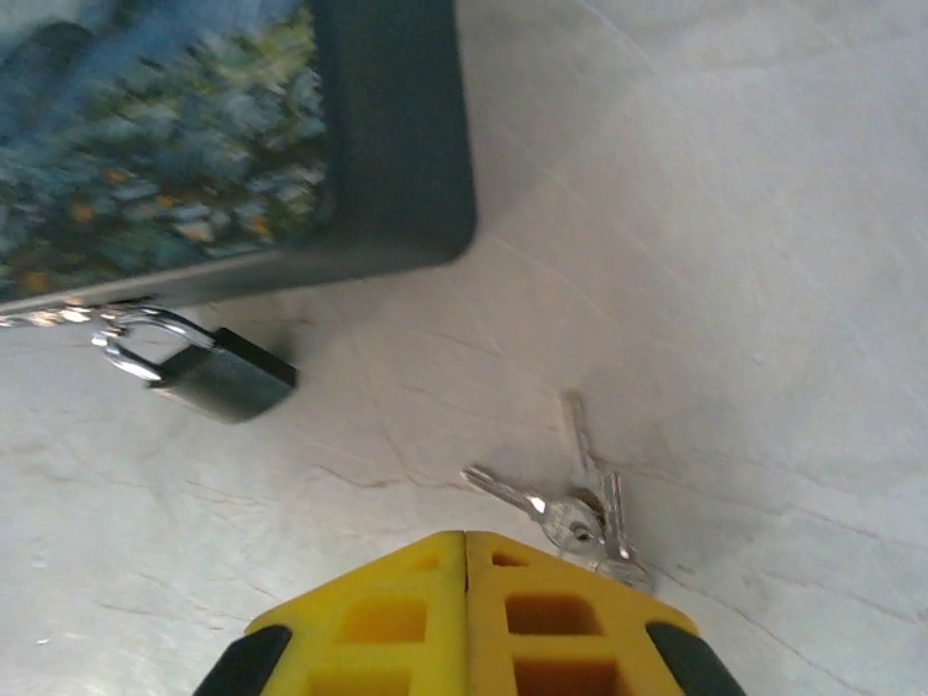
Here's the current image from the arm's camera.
longest dimension the padlock located at (226, 377) 5.0 cm
Between the padlock located at (226, 377) and the tiny silvery metal key located at (569, 521), how far is it? 10.1 cm
Distance of the padlock located at (226, 377) from the lens? 15.6 cm
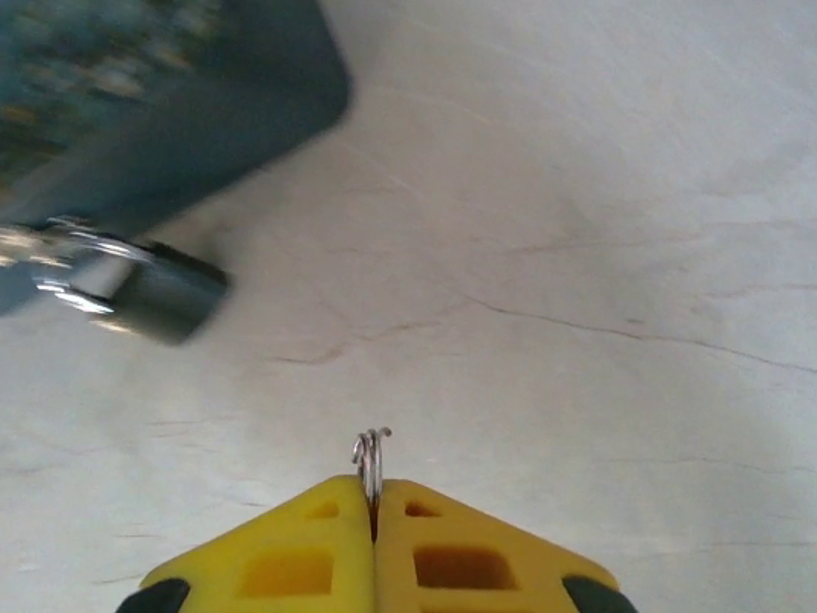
Distance of the padlock located at (169, 291) from the lens? 17.5 cm
